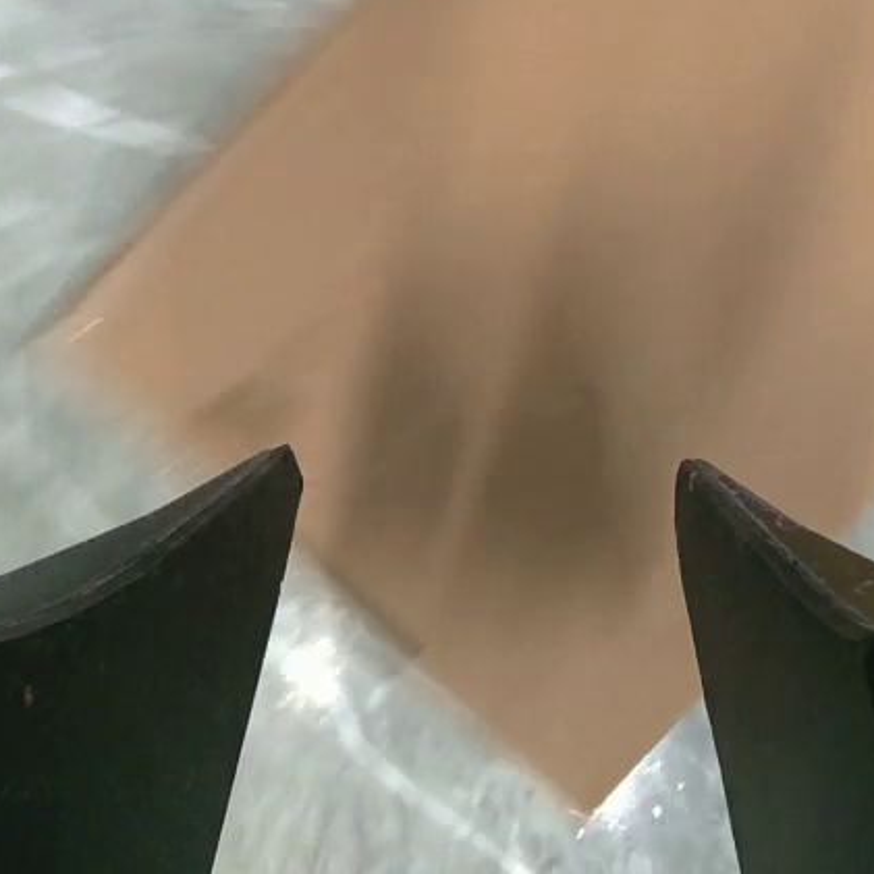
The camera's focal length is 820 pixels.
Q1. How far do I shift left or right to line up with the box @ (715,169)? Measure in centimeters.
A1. Right 5.4 cm

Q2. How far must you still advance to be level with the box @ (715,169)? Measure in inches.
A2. ~3.5 in

